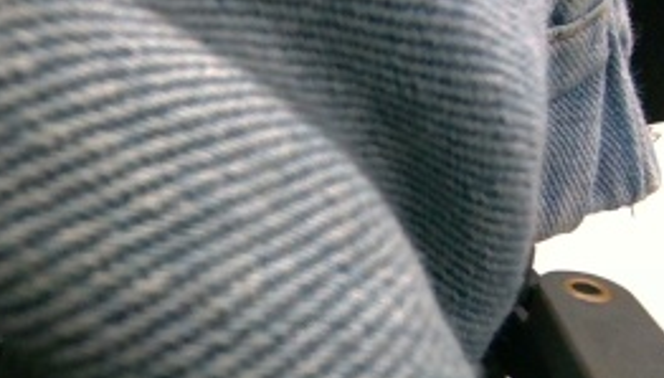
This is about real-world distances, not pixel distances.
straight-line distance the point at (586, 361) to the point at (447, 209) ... 0.9 in.
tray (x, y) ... Not in this picture.
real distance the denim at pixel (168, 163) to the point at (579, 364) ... 2.0 in.
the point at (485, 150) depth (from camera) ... 2.5 in.
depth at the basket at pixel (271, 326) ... No basket in this image.
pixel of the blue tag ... Not in frame.
